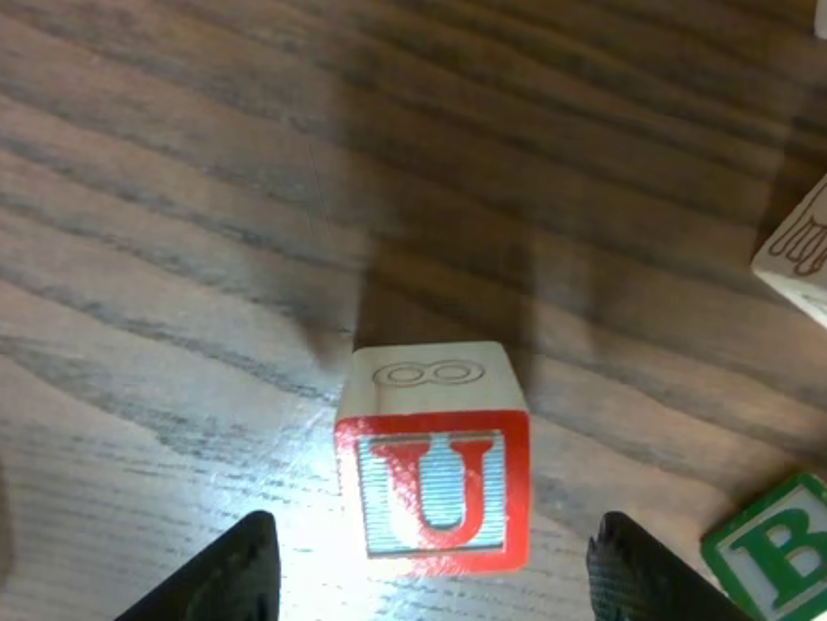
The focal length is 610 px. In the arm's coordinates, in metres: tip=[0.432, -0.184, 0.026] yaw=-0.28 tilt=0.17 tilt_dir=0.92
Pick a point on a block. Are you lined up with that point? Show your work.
Block: pixel (433, 418)
Spot straight below the gripper: (425, 544)
Offset right in the image ~ 0.001 m
Offset up in the image ~ 0.021 m
Image right, in the arm's axes = (cos(yaw), sin(yaw)) = (cos(-0.28), sin(-0.28)) = (0.961, -0.276)
Image up, in the arm's axes = (-sin(yaw), cos(yaw)) = (0.276, 0.961)
Move = offset right * image right + offset up * image up = 0.001 * (0.961, -0.276) + 0.021 * (0.276, 0.961) = (0.007, 0.020) m
Goal = tip + move = (0.432, -0.184) + (0.007, 0.020) = (0.439, -0.164) m
Length of the move = sqrt(0.007**2 + 0.020**2) = 0.021 m
Lined up (within 0.02 m)? 0.021 >= 0.02, so no
